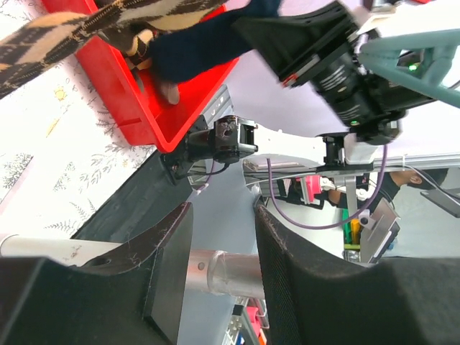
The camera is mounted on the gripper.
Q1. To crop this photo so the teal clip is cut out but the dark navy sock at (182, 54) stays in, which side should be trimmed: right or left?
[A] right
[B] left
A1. A

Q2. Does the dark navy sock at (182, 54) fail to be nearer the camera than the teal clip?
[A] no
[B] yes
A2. B

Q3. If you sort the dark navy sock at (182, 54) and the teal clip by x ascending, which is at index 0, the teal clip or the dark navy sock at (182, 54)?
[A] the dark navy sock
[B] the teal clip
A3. A

